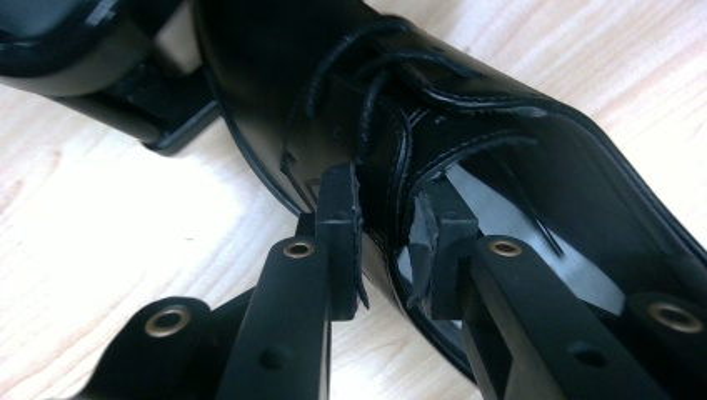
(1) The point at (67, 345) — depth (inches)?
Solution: 8.8 inches.
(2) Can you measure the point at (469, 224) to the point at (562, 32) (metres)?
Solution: 0.193 metres.
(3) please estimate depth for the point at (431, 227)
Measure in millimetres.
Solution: 85 millimetres.
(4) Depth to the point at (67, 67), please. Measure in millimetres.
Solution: 129 millimetres.
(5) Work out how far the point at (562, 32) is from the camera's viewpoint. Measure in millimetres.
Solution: 211 millimetres.
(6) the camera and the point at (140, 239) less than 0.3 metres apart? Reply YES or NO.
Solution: YES.
